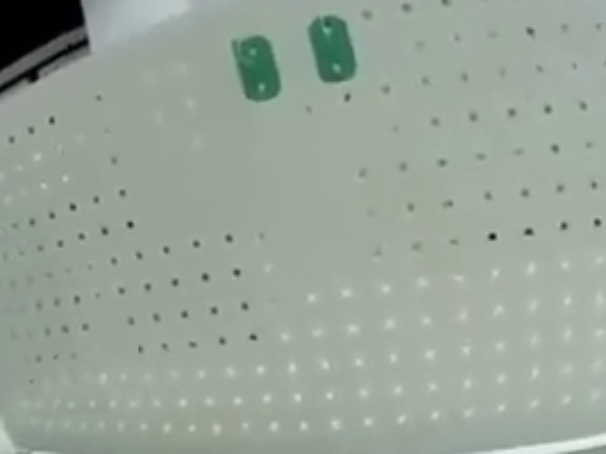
[INFO] d(the surface at <600, 187>, the surface at <486, 119>): 4 inches.
[INFO] range the surface at <566, 221> to the surface at <466, 44>: 5 inches.
[INFO] measured depth of the surface at <595, 273>: 11 inches.
